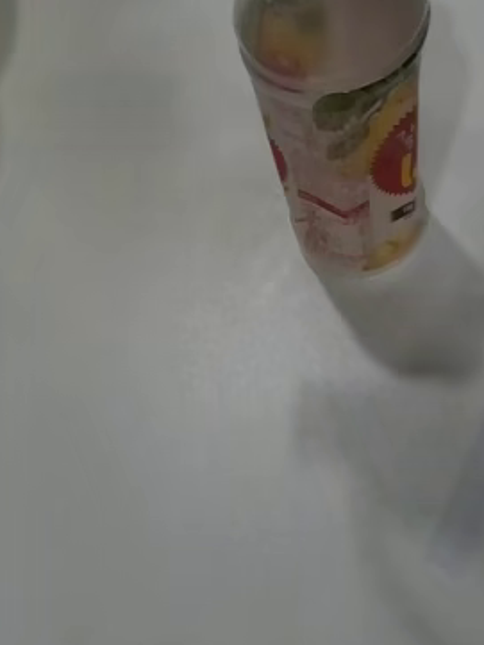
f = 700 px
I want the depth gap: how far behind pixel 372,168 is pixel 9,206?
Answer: 6.0 inches
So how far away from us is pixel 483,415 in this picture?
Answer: 13.0 inches
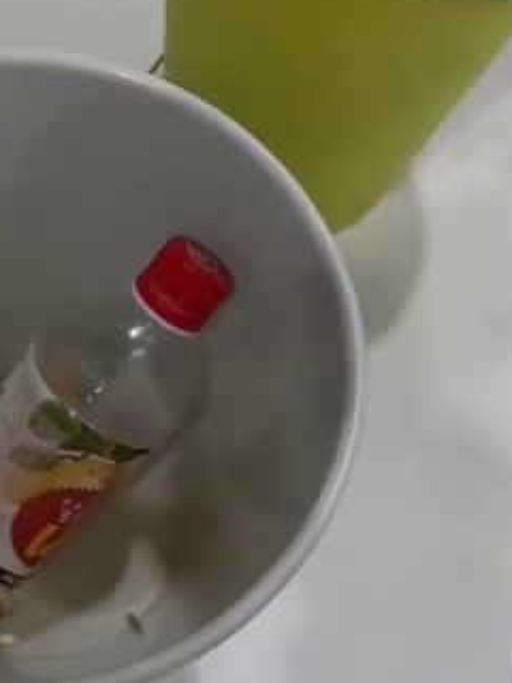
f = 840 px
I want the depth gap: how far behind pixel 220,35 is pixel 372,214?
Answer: 6.5 inches
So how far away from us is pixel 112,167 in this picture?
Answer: 12.4 inches
